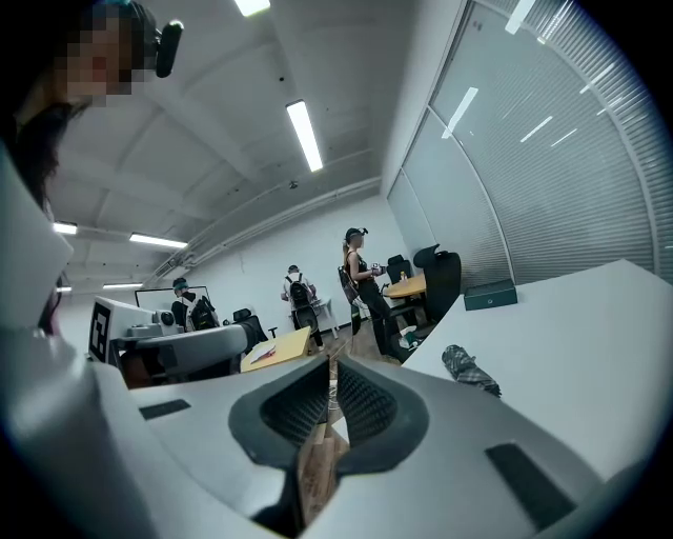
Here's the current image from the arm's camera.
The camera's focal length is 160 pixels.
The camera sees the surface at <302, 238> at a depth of 3.3 m.
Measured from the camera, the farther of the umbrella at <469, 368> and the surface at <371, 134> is the surface at <371, 134>.
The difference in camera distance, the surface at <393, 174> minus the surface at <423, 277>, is 0.4 m.
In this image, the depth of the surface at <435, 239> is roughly 1.9 m.
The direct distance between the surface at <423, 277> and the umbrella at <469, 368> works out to 1.8 m.
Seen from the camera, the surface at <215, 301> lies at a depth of 3.5 m.
